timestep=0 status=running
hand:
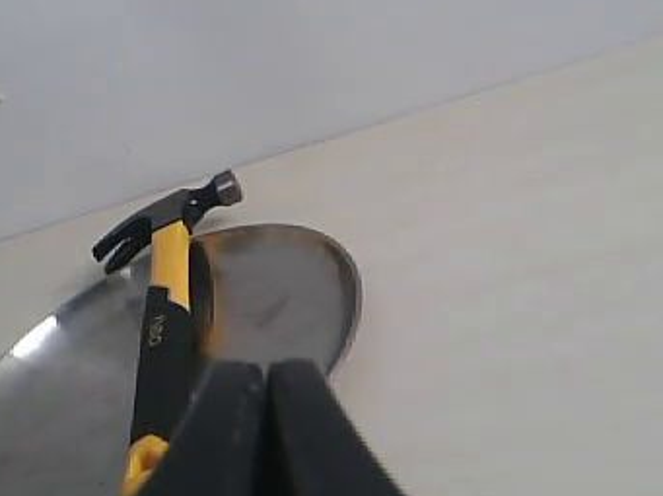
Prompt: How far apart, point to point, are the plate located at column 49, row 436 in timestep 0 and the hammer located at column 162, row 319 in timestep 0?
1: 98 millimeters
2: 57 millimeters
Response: 1: 98 millimeters

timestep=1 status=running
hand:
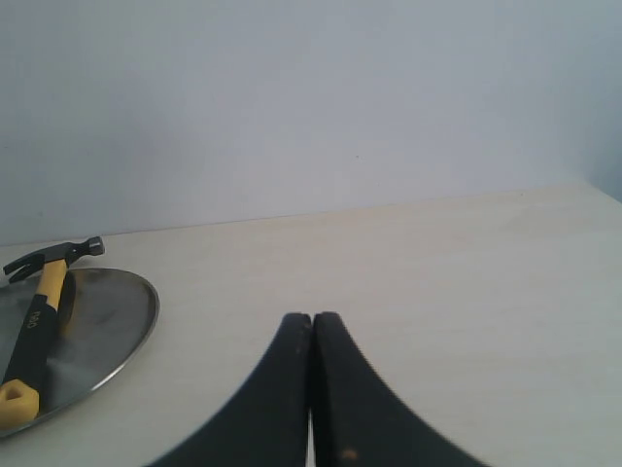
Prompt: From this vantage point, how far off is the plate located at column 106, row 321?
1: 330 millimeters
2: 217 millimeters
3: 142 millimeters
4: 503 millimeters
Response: 4: 503 millimeters

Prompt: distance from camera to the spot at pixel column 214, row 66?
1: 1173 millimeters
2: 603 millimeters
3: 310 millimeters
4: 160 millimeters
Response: 2: 603 millimeters

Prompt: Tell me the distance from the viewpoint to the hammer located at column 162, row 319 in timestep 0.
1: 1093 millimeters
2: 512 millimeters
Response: 2: 512 millimeters

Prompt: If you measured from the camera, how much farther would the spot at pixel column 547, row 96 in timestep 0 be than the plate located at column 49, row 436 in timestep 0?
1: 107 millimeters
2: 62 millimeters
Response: 1: 107 millimeters

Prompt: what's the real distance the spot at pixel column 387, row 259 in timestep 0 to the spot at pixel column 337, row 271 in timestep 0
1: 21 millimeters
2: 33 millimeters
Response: 2: 33 millimeters

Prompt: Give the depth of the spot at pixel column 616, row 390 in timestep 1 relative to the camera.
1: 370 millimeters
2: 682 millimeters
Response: 1: 370 millimeters

